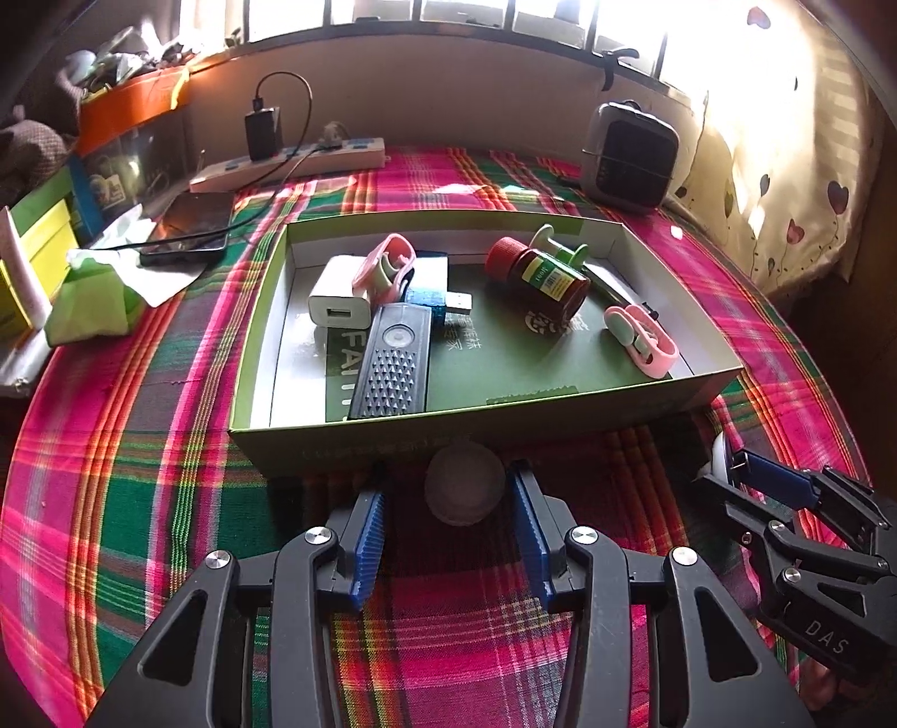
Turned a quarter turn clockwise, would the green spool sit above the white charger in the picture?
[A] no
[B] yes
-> [A]
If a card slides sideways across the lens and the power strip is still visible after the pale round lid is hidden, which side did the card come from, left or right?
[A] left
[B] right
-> [B]
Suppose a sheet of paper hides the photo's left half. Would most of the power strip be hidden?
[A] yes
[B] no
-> [A]
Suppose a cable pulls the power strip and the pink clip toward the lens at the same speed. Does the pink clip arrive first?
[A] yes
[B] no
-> [A]
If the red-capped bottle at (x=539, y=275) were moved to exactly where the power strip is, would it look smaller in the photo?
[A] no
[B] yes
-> [B]
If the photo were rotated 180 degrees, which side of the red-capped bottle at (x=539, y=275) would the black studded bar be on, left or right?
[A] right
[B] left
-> [A]
